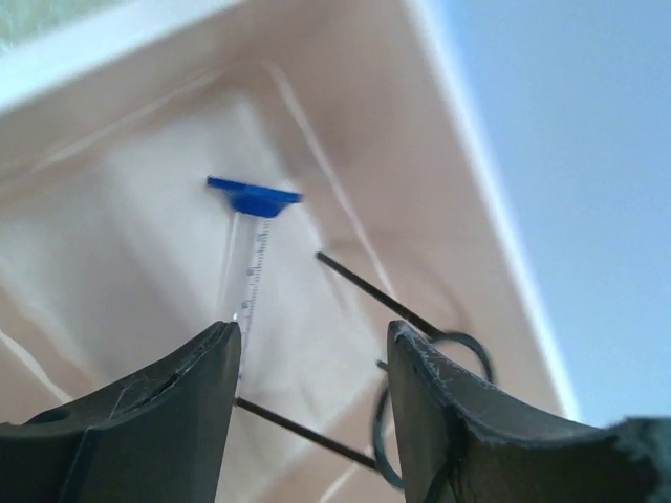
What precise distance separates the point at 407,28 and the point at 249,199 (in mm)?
122

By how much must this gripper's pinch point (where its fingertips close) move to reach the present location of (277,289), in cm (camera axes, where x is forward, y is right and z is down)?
(15.7, -3.2, -0.1)

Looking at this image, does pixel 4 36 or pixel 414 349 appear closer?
pixel 414 349

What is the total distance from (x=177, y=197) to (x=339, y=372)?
171 mm

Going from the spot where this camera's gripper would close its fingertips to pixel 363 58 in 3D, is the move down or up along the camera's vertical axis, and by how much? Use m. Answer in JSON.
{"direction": "up", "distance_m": 0.109}

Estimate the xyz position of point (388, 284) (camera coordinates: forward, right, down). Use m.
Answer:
(0.299, 0.035, 0.022)

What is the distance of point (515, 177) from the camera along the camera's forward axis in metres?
0.369

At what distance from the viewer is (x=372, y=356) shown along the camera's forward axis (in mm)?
352

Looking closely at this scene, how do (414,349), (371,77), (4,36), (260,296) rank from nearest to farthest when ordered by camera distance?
(414,349) → (371,77) → (4,36) → (260,296)

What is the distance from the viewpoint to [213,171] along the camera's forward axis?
0.899 ft

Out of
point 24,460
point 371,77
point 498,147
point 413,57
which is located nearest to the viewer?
point 24,460

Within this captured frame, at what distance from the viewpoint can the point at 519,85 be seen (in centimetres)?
33.4

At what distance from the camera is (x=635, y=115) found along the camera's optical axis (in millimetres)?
278

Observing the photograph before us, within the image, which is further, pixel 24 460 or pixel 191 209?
pixel 191 209

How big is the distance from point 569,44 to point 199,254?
10.80 inches

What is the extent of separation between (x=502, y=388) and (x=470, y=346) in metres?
0.031

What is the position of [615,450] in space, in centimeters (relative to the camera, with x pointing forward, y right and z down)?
(3.6, 2.3, 1.6)

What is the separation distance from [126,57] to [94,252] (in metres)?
0.141

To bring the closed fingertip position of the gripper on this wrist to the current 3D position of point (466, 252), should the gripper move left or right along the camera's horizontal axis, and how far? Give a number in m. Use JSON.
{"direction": "right", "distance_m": 0.072}

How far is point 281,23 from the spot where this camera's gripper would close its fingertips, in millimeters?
131

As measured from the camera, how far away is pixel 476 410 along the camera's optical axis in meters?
0.076

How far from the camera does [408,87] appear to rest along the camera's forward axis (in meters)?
0.188

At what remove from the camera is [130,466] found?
69 mm

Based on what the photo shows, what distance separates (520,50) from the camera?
32.3 centimetres

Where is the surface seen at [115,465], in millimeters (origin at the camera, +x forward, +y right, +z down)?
(65, -32, 31)

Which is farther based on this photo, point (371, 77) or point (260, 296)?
point (260, 296)

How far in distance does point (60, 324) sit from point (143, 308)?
0.042m
